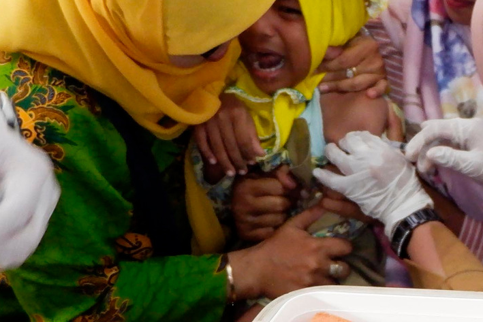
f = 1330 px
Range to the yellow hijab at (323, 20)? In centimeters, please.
136.8 cm

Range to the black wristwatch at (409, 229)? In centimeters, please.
132.6 cm

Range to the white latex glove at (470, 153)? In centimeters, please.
131.9 cm

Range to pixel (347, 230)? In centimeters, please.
136.7 cm

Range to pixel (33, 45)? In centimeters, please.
117.4 cm

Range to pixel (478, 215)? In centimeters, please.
139.9 cm

